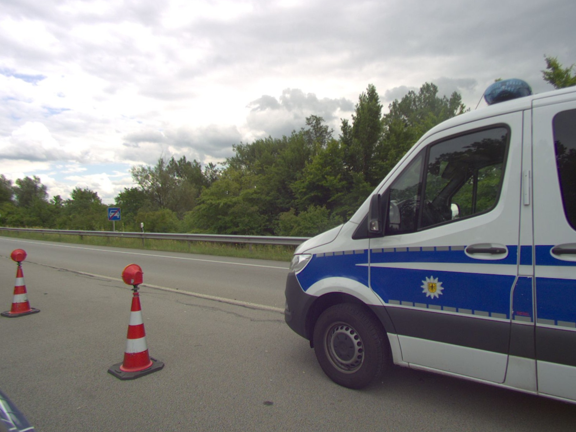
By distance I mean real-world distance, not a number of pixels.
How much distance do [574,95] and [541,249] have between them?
959mm

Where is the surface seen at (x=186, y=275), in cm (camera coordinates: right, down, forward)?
(-270, 154, 976)

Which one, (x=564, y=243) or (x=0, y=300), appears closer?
(x=564, y=243)

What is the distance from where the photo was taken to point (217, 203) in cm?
2101

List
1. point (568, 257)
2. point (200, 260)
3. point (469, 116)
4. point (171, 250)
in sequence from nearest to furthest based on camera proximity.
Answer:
point (568, 257)
point (469, 116)
point (200, 260)
point (171, 250)

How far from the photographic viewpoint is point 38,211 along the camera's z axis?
63567mm

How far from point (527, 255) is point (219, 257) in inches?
496

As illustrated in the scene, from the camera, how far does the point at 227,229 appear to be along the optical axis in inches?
852

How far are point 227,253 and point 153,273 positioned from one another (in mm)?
6006

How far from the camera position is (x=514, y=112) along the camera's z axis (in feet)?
8.17

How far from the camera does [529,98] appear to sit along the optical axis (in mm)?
2457

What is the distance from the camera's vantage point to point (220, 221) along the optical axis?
68.3 ft

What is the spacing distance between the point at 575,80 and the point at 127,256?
50.4ft

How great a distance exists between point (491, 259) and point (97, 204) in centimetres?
5897

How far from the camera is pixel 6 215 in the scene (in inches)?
2519

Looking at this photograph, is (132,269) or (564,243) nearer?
(564,243)

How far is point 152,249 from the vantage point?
57.8 feet

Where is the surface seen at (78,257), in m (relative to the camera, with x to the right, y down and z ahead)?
(-8.64, 1.67, 15.14)

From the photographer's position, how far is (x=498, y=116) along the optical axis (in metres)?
2.54

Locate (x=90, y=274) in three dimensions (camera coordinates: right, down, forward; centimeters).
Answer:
(-549, 158, 1020)

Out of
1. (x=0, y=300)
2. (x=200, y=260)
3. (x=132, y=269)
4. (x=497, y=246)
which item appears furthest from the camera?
(x=200, y=260)

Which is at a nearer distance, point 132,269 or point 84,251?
point 132,269

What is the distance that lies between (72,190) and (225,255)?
59.8 m
